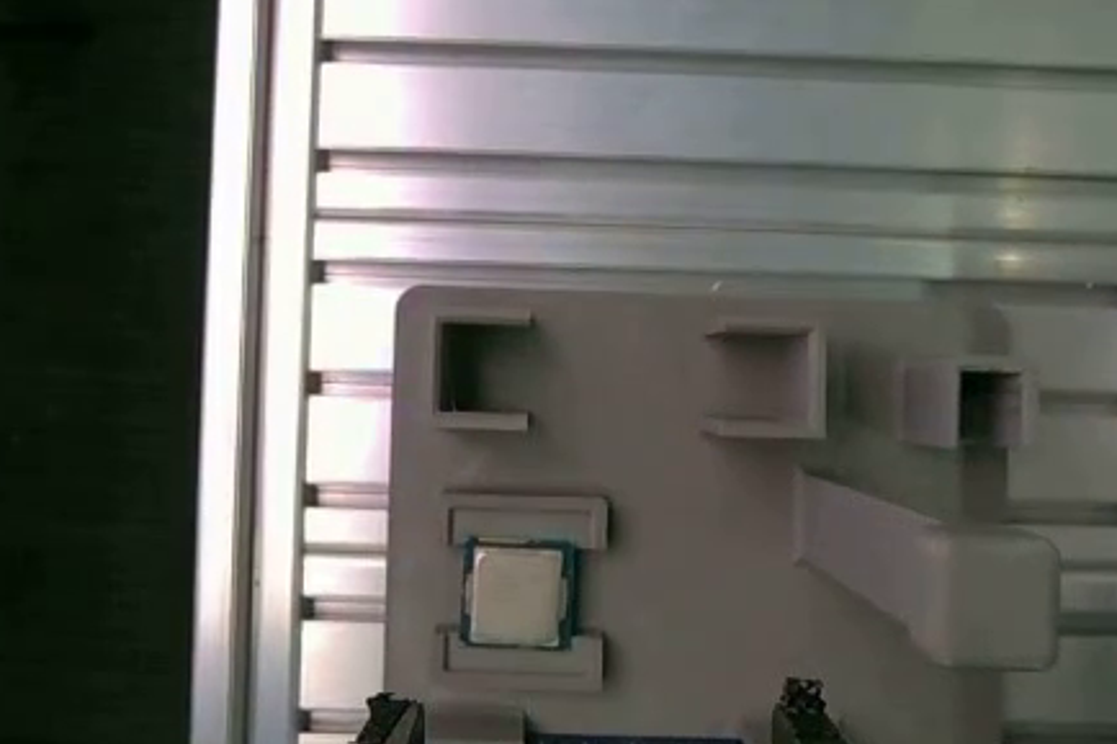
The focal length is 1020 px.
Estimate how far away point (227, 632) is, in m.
0.359
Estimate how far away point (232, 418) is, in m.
0.361
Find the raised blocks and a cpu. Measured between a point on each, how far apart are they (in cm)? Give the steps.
Raised blocks: at (526, 523), depth ≈ 34.7 cm
Cpu: at (516, 595), depth ≈ 34.2 cm
Gap in the image plane ≈ 2.3 cm
Depth gap = 34.7 - 34.2 = 0.5 cm
Distance = √(gap in the image plane² + depth gap²) = √(2.3² + 0.5²) = 2.4 cm
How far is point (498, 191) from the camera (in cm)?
36.8
